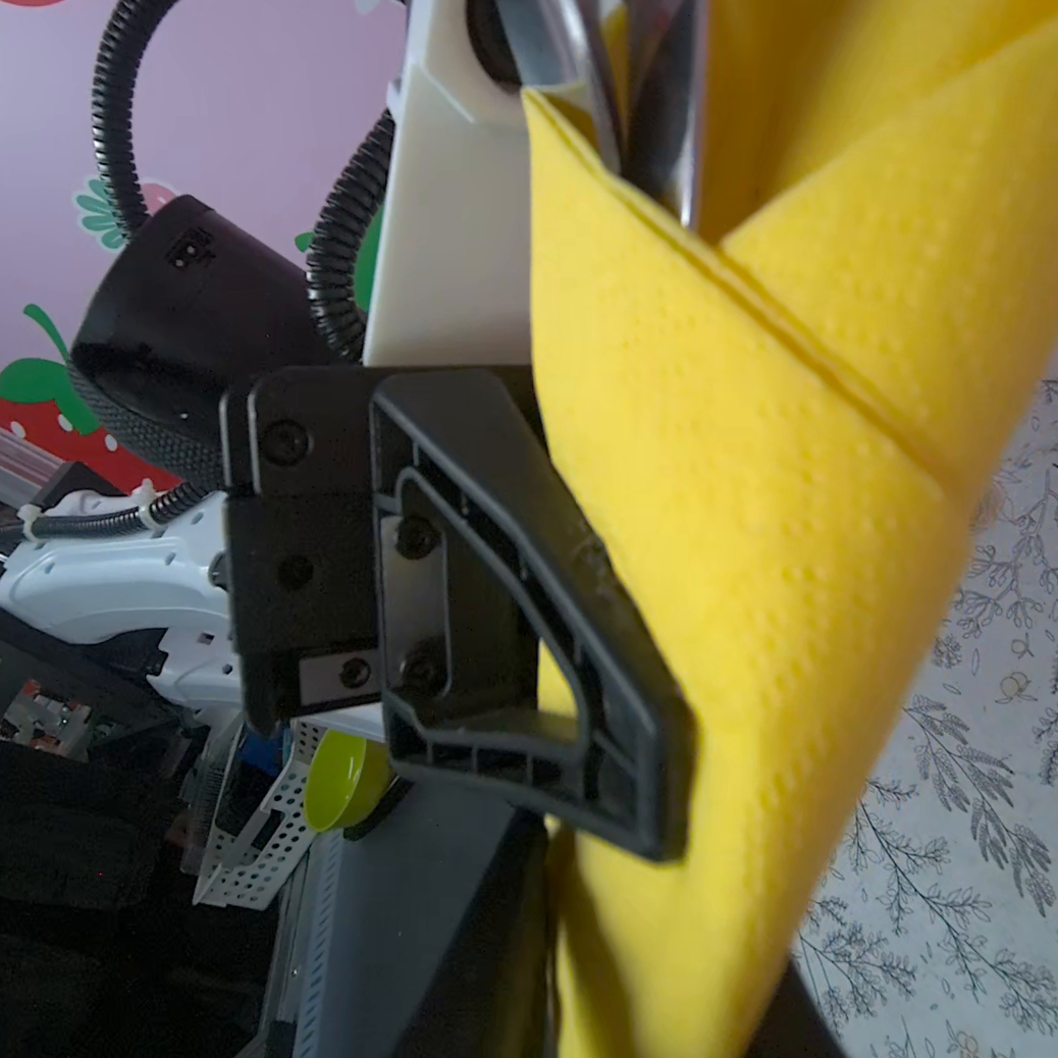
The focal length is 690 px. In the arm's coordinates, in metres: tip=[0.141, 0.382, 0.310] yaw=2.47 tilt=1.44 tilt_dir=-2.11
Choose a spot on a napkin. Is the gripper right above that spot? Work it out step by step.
Napkin: pixel (791, 489)
Going straight down, the gripper lands at: (606, 843)
Error right in the image ≈ 0.054 m
Error up in the image ≈ -0.004 m
Image right, in the arm's axes = (cos(yaw), sin(yaw)) = (cos(2.47), sin(2.47)) = (-0.783, 0.622)
Image up, in the arm's axes = (-sin(yaw), cos(yaw)) = (-0.622, -0.783)
Move = error right · image right + error up · image up = 0.054 · (-0.783, 0.622) + (-0.004) · (-0.622, -0.783) = (-0.040, 0.037) m
New position = tip + move = (0.141, 0.382) + (-0.040, 0.037) = (0.101, 0.419) m
Length of the move = √((-0.040)² + 0.037²) = 0.054 m
Lined up (within 0.02 m)? 0.054 ≥ 0.02, so no
